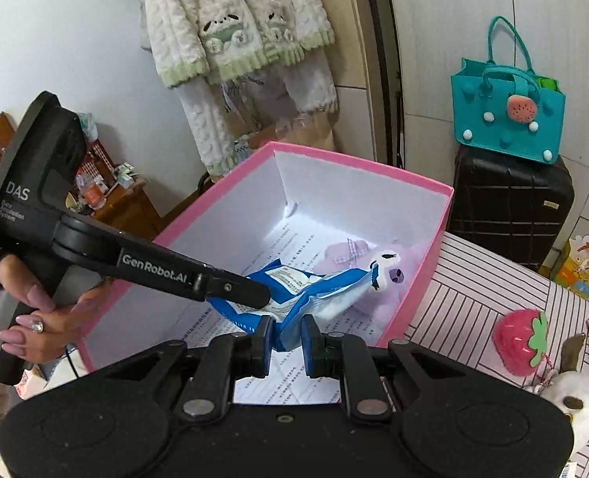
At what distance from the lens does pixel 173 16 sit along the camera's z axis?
1.752ft

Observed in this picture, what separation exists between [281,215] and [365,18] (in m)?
0.896

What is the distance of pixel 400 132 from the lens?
0.979m

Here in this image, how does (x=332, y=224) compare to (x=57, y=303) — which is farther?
(x=332, y=224)

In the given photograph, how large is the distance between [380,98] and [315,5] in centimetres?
45.9

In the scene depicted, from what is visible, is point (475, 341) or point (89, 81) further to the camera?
point (89, 81)

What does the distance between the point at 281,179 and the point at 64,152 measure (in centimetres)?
25.8

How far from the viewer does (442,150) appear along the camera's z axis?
0.867m

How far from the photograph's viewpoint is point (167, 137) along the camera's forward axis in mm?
1284

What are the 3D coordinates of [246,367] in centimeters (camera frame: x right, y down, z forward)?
(-1.6, 4.3, 9.1)

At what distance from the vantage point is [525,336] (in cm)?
18.5

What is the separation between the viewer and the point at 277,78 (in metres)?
1.116

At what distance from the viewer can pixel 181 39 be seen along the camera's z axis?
0.578 meters

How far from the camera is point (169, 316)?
28.4 centimetres

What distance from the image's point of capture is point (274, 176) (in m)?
0.344

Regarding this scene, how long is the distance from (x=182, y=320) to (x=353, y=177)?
23.5cm

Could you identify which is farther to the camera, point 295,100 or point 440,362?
point 295,100

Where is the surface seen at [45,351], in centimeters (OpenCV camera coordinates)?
(-15.0, 6.5, 11.9)

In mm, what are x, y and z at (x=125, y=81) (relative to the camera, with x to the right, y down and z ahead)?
(-731, -712, 1002)

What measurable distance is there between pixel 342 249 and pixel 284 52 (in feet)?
2.535

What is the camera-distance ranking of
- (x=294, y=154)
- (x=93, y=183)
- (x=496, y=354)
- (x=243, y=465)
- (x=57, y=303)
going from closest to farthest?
1. (x=243, y=465)
2. (x=57, y=303)
3. (x=496, y=354)
4. (x=294, y=154)
5. (x=93, y=183)

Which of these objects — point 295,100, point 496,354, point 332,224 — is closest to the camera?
point 496,354

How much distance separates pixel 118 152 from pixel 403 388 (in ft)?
4.640
